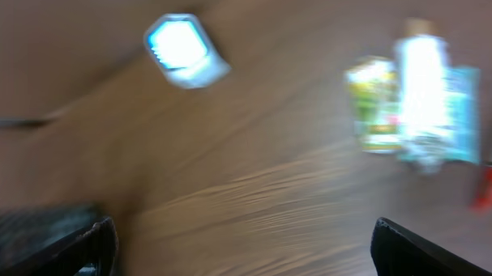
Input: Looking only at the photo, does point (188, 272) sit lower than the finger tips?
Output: yes
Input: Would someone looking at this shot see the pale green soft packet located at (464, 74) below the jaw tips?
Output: no
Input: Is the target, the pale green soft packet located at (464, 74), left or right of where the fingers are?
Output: right
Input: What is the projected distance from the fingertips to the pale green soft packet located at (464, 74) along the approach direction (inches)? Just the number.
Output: 11.9
